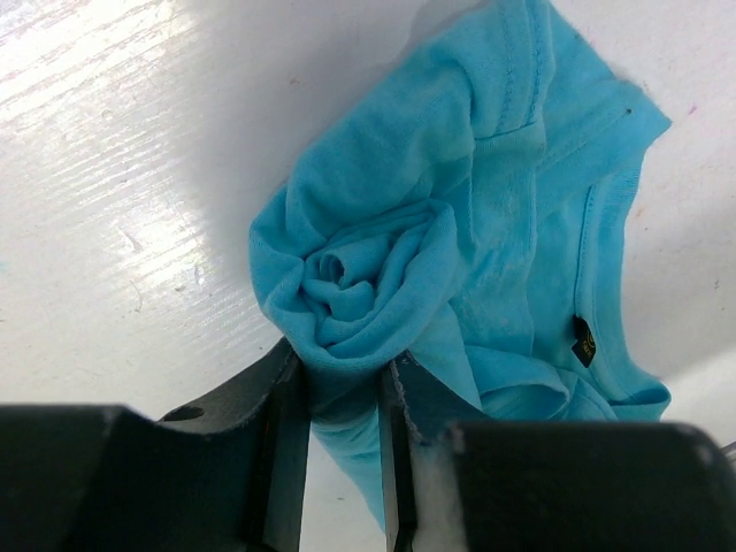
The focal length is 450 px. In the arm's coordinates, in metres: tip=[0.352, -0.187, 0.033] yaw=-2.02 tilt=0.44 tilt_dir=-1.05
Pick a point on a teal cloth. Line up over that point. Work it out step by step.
Teal cloth: pixel (445, 229)
Spot straight below the gripper: (348, 332)
Error right in the picture ≈ 0.034 m
Error up in the picture ≈ 0.032 m
Picture right, in the arm's axes = (cos(yaw), sin(yaw)) = (cos(-2.02), sin(-2.02)) = (-0.434, -0.901)
Picture up, in the arm's axes = (-sin(yaw), cos(yaw)) = (0.901, -0.434)
Move = error right × picture right + error up × picture up = 0.034 × (-0.434, -0.901) + 0.032 × (0.901, -0.434) = (0.014, -0.045) m
New position = tip + move = (0.352, -0.187) + (0.014, -0.045) = (0.366, -0.232) m
Distance to move = √(0.014² + (-0.045)²) = 0.047 m
Lined up before moving (within 0.02 m)? 0.047 ≥ 0.02, so no
